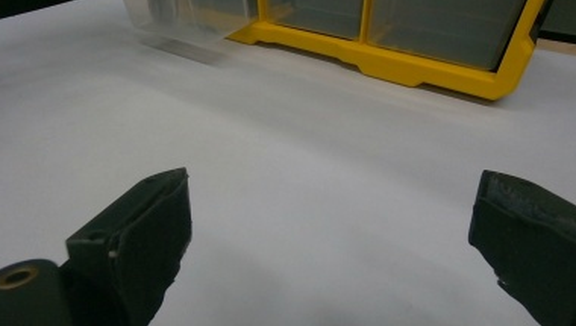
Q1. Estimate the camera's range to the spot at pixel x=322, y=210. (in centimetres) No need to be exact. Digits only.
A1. 20

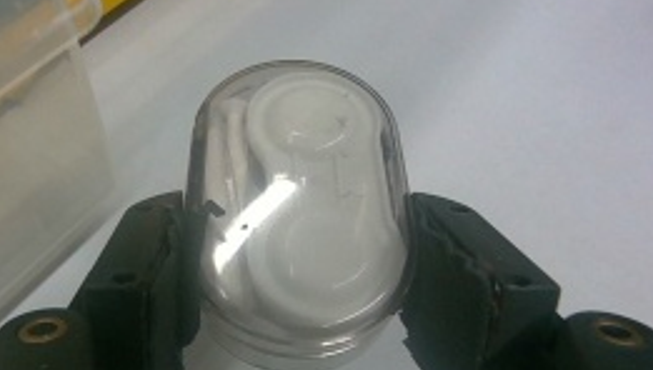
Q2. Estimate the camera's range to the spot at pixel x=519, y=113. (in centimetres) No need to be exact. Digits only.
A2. 22

